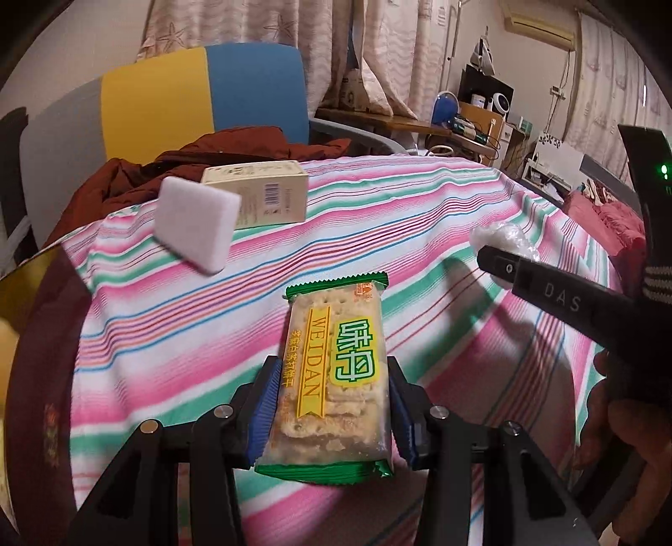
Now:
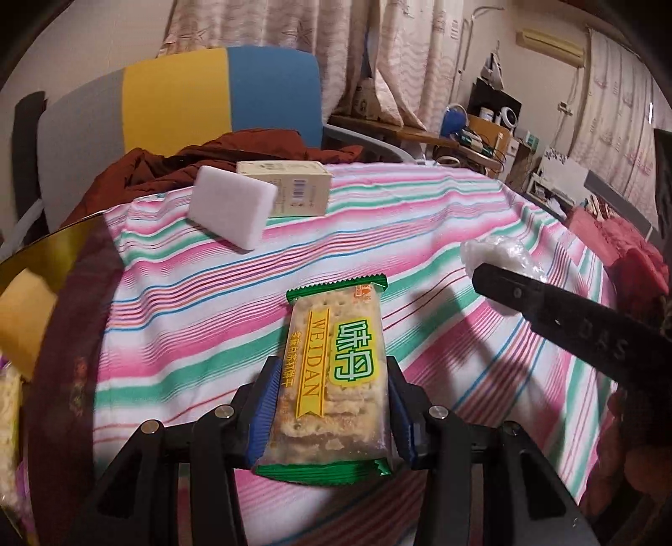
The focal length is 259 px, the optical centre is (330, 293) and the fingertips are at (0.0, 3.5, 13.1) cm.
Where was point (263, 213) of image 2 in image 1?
[227, 228]
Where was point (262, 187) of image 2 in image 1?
[224, 198]
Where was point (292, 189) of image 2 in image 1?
[264, 194]
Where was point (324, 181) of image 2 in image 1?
[301, 182]
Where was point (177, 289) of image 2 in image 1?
[139, 321]
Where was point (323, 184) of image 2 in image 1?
[300, 186]
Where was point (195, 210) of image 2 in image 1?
[159, 227]
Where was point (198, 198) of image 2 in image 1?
[161, 214]
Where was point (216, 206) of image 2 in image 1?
[178, 223]
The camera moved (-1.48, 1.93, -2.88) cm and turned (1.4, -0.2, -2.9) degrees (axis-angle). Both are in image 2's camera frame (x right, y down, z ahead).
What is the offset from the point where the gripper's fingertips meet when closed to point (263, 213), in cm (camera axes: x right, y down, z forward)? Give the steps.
In image 1: (227, 228)
Lens distortion: too large to triangulate
Depth ≈ 19.6 cm
Right of the camera ≈ -5.3 cm
Down from the camera ≈ -6.4 cm
From the fingertips = (right, down, depth) - fingertips = (-5.3, -6.4, 19.6) - (0.0, 3.5, 13.1) = (-5.3, -9.9, 6.5) cm
Between the fingers? no
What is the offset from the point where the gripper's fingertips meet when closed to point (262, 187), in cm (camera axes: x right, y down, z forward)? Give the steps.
In image 1: (224, 198)
Lens distortion: too large to triangulate
Depth ≈ 18.7 cm
Right of the camera ≈ -5.3 cm
Down from the camera ≈ -8.4 cm
From the fingertips = (right, down, depth) - fingertips = (-5.3, -8.4, 18.7) - (0.0, 3.5, 13.1) = (-5.3, -11.9, 5.6) cm
Between the fingers? no
